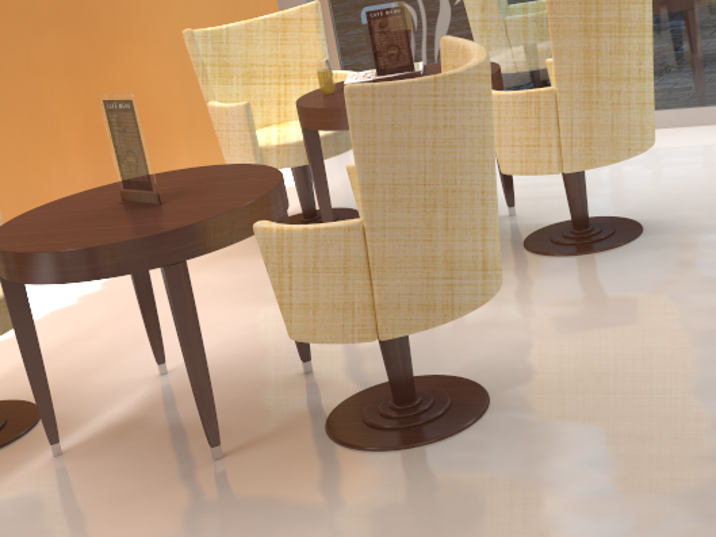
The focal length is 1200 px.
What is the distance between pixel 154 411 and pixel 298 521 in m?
1.01

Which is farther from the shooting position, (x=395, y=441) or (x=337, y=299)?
(x=395, y=441)

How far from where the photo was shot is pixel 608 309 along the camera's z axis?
13.0 ft

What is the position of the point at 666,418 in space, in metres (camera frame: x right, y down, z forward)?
(0.80, 0.39, 3.13)

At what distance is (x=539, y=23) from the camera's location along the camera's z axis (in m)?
6.46

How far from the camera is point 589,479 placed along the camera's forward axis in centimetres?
291

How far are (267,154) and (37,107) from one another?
107 cm

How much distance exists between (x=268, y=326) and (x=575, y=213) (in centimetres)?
129

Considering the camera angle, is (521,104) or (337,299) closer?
(337,299)

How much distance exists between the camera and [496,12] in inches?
258

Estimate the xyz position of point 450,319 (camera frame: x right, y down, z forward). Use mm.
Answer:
(238, 131, 3099)

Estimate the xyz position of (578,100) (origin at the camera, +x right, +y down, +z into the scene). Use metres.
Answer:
(0.79, -0.60, 4.24)

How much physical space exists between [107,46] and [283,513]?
11.3 feet

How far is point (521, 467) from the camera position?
3.03 meters

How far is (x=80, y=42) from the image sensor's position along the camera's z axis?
571 cm

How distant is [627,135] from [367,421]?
5.29 ft

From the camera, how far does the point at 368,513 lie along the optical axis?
297 centimetres

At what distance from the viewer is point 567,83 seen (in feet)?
13.8

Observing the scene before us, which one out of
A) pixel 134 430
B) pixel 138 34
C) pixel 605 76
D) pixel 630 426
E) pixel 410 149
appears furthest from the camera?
pixel 138 34

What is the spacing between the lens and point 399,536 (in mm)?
2834

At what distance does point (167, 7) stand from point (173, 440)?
3.26 meters

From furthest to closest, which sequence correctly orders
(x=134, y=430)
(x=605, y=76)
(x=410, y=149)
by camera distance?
(x=605, y=76)
(x=134, y=430)
(x=410, y=149)
